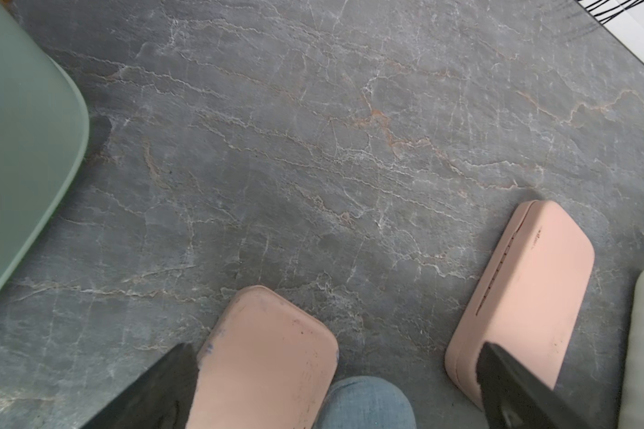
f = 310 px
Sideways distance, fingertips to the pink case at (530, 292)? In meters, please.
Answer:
0.14 to the right
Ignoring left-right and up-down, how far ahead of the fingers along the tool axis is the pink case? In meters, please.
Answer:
0.11
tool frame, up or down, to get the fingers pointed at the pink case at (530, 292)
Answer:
down
